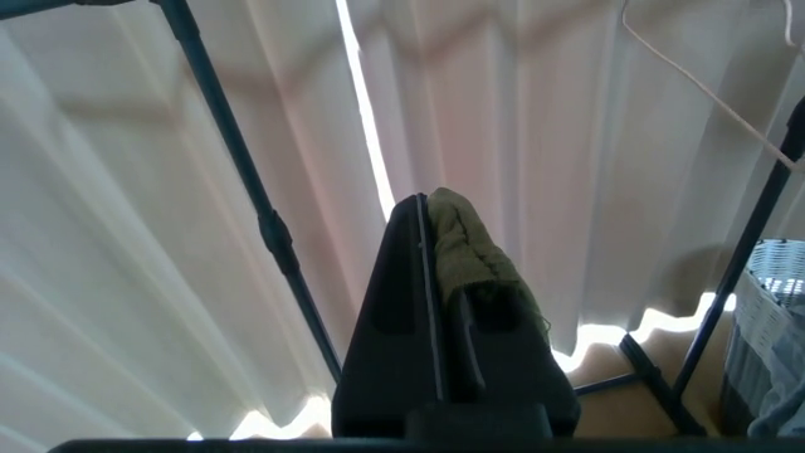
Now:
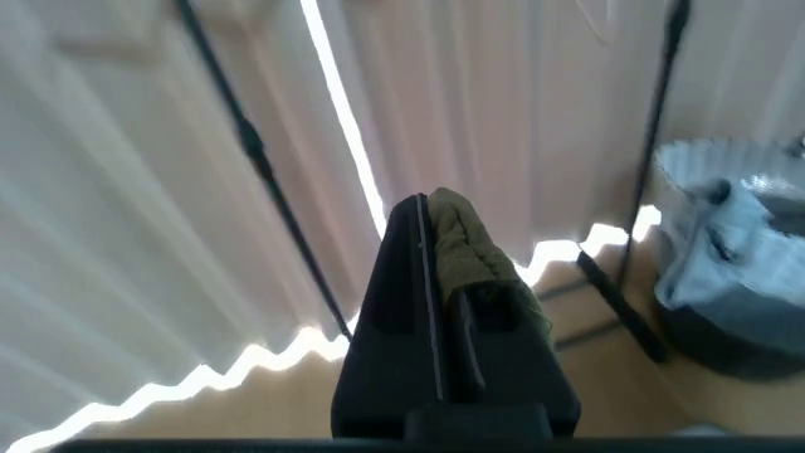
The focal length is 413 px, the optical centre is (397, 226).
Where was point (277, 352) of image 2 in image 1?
[281, 425]
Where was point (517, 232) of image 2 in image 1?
[563, 311]
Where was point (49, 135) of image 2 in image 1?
[46, 193]
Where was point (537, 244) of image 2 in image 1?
[582, 327]
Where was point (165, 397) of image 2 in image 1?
out of view
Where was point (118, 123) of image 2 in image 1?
[124, 188]
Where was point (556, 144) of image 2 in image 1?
[617, 226]
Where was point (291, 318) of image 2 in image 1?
[298, 388]
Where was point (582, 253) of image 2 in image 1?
[629, 336]
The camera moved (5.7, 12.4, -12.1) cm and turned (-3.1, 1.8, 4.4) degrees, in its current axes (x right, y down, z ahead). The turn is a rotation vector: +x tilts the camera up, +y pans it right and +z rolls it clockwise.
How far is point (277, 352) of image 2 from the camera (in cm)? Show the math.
Match in image 1: (281, 425)
Lens distortion: small
Corrected for the turn = (281, 425) rotated by (3.1, -1.8, -4.4) degrees = (285, 408)
Disparity in y = 408 - 352 = 56 px
Pixels from centre = 408 - 226 = 182 px
Depth = (focal length * move down - pixels from centre * move ahead) / disparity = (413 * 12.4 - 182 * (-12.1)) / 56 = (5121.2 - (-2202.2)) / 56 = 7323.4 / 56 = 130.8 cm
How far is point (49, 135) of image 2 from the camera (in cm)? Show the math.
Match in image 1: (46, 193)
Lens distortion: small
Corrected for the turn = (46, 193) rotated by (3.1, -1.8, -4.4) degrees = (19, 198)
Disparity in y = 198 - 135 = 63 px
Pixels from centre = 198 - 226 = -28 px
Depth = (focal length * move down - pixels from centre * move ahead) / disparity = (413 * 12.4 - (-28) * (-12.1)) / 63 = (5121.2 - 338.8) / 63 = 4782.4 / 63 = 75.9 cm
